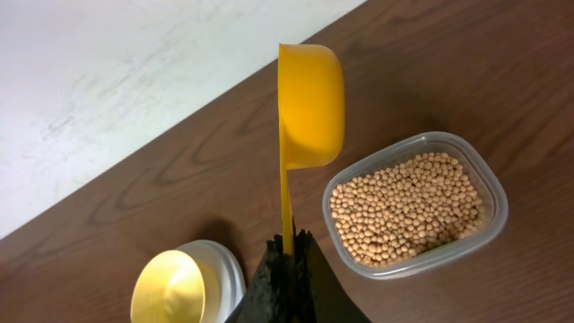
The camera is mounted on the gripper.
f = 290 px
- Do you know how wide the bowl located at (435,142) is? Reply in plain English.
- I'd estimate 0.159 m.
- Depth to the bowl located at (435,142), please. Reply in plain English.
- I'd estimate 0.297 m.
